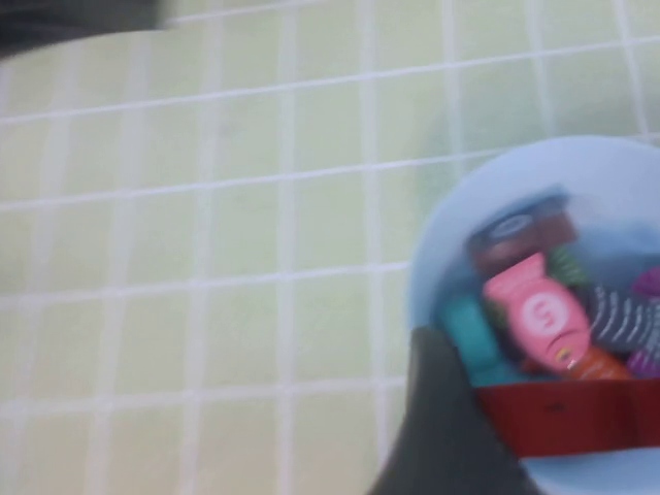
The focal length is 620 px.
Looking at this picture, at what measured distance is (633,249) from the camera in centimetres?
24.2

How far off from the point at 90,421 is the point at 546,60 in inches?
10.22

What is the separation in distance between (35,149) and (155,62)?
7.6 cm

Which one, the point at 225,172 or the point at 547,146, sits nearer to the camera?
the point at 547,146

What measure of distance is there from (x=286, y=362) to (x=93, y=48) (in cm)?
20.6

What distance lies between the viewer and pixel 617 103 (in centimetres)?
27.8

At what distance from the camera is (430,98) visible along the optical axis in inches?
11.60

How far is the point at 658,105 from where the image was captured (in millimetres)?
274

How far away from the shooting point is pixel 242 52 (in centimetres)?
32.3

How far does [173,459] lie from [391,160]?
0.523 ft

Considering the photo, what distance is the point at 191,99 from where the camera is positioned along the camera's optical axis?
1.040 feet

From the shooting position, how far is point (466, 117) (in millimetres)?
288

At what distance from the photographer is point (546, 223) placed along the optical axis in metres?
0.24

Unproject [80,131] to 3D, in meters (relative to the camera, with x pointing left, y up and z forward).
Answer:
(0.123, 0.063, 0.321)

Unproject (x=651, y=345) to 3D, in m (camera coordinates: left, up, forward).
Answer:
(-0.118, -0.033, 0.225)

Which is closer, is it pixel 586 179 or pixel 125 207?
pixel 586 179

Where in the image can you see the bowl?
[444, 241]
